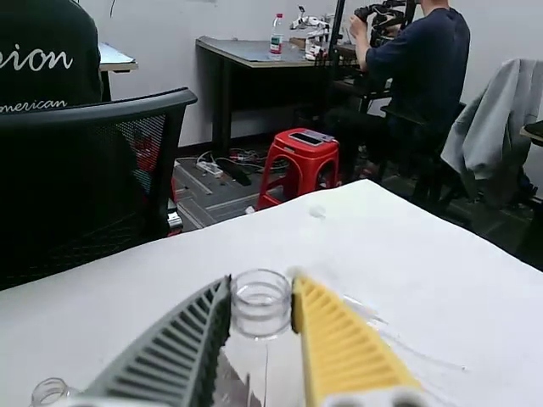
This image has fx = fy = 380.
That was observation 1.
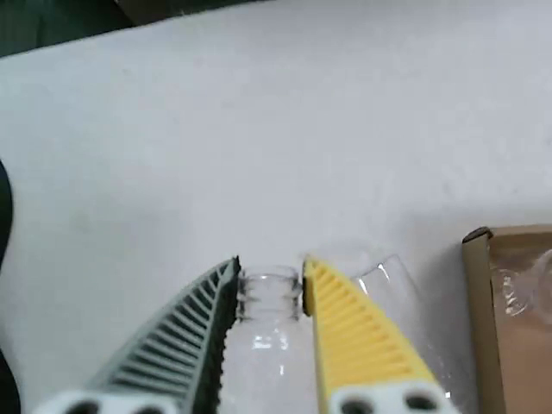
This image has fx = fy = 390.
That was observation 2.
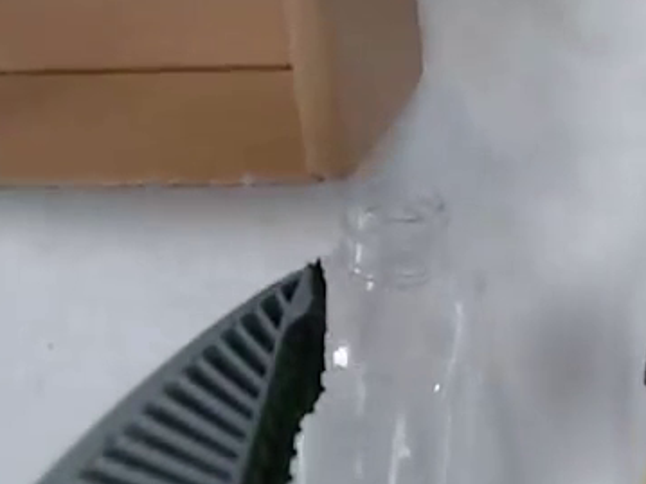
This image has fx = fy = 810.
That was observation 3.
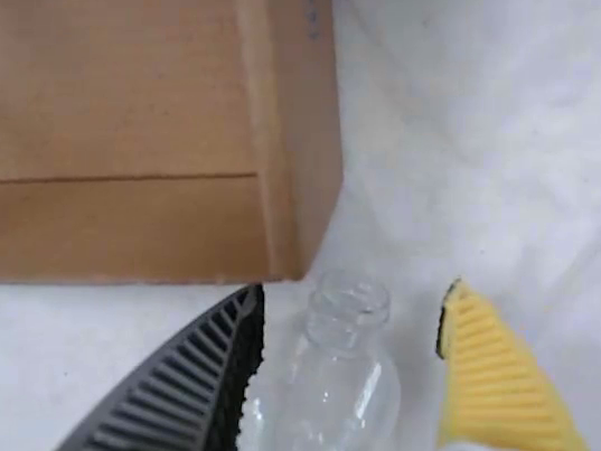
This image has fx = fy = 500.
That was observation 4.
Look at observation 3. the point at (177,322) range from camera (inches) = 8.3
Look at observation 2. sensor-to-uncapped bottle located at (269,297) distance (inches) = 5.1
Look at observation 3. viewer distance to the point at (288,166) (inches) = 4.5
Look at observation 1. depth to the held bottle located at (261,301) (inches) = 5.1
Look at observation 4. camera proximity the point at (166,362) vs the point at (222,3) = point at (166,362)
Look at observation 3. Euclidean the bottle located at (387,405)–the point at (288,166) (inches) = 4.1
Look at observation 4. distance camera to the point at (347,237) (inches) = 5.8
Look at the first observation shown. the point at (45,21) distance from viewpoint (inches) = 24.7
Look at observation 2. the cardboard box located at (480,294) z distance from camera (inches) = 9.2
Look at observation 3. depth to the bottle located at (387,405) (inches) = 7.9
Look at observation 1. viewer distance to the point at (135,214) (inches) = 28.7
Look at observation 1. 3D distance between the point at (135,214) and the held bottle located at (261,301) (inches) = 25.6
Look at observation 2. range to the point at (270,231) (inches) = 11.3
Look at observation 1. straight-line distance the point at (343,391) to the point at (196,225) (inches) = 69.7
